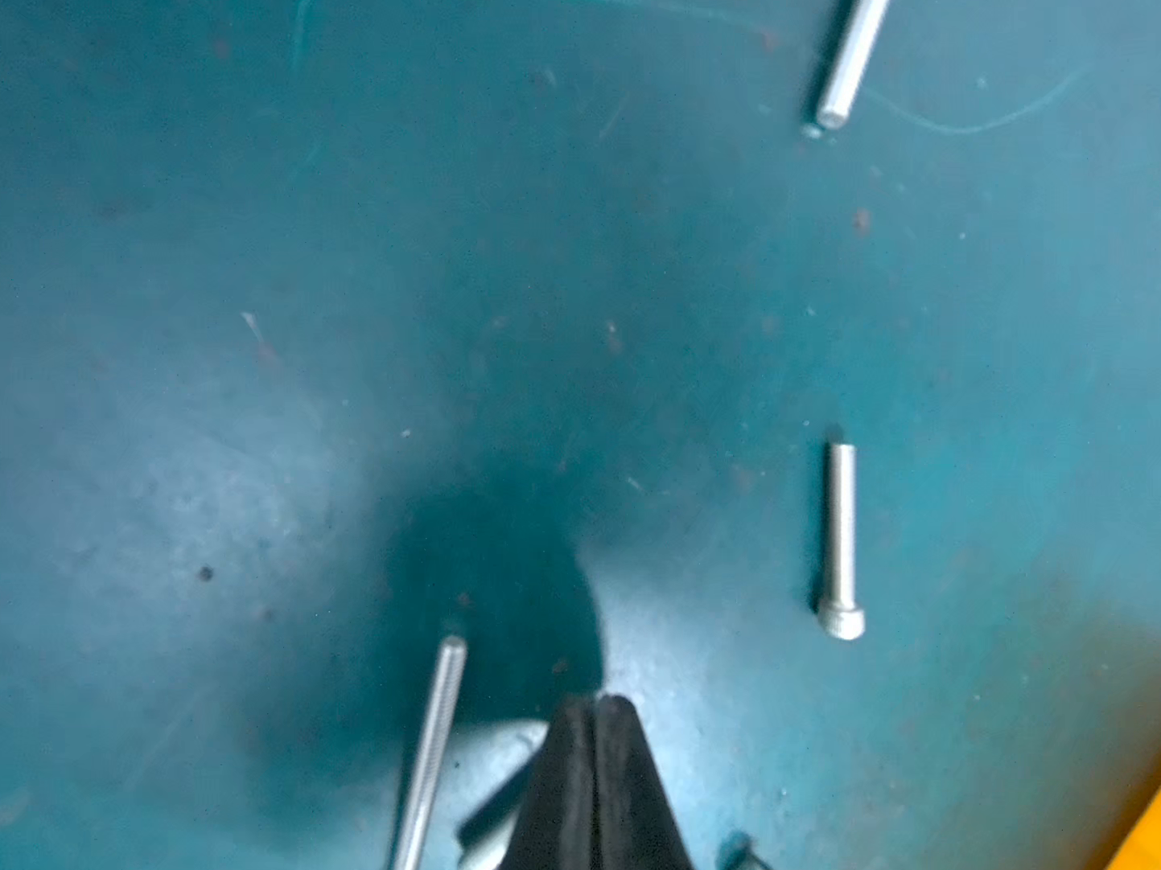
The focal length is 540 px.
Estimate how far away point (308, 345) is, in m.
0.078
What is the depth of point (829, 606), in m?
0.105
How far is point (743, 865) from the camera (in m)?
0.112
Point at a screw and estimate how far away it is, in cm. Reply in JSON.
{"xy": [839, 613], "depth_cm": 10.4}
